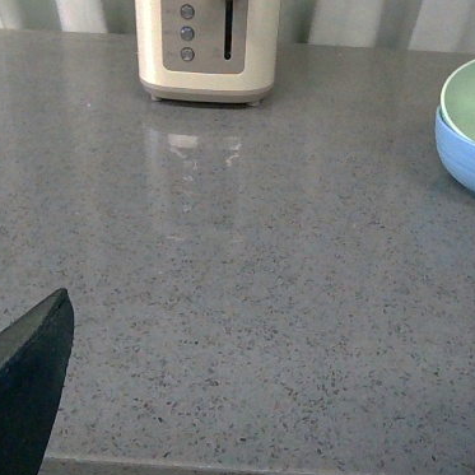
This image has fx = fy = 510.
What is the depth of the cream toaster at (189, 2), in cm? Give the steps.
Real size ≈ 14.1 cm
Edges: (136, 0), (279, 7)
Apparent size = √((279 − 136)² + (7 − 0)²) = 143 px
Distance from the camera = focal length × real size ÷ apparent size = 510 × 14.1 ÷ 143 = 50.3 cm
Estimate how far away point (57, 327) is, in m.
0.09
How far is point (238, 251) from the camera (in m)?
0.35
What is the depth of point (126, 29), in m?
0.81
